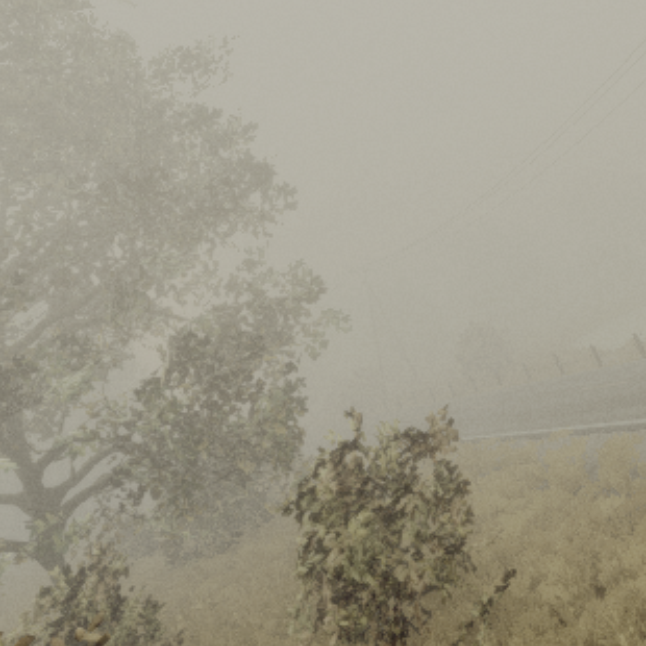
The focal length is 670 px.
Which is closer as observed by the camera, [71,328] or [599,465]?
[599,465]

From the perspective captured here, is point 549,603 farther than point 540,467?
No

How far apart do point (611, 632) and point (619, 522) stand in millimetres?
3101

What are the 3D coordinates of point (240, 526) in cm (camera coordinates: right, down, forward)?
(-255, 652, 2329)

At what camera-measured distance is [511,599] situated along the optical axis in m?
9.19

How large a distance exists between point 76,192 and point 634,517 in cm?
1449

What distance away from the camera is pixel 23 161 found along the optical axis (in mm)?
18421

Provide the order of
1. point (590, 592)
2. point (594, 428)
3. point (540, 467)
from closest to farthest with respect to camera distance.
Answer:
1. point (590, 592)
2. point (540, 467)
3. point (594, 428)

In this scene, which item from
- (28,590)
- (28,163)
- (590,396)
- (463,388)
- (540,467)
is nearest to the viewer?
(540,467)

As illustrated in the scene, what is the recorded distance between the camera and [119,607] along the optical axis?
11.6 m

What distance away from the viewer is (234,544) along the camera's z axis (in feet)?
69.8

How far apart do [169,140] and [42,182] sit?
133 inches

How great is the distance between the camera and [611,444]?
12.8m

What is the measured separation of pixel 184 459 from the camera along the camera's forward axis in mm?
14507

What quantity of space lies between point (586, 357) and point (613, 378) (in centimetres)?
854

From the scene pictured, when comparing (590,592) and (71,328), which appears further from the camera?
(71,328)

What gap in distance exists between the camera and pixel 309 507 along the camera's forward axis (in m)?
9.47

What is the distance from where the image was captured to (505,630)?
29.4ft

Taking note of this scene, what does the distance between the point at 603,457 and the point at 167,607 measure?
11079mm

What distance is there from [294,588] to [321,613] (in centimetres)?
356
